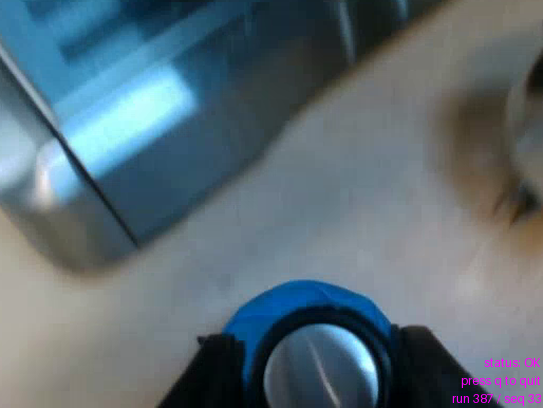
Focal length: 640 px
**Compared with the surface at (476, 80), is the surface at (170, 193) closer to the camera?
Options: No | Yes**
Yes

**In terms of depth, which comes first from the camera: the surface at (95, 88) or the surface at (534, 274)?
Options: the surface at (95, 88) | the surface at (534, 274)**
the surface at (95, 88)

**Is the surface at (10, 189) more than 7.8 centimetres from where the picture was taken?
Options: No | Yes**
Yes

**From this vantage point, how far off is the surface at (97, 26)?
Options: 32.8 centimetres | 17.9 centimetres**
17.9 centimetres

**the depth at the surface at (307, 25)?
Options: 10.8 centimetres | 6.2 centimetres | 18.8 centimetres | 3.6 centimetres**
18.8 centimetres

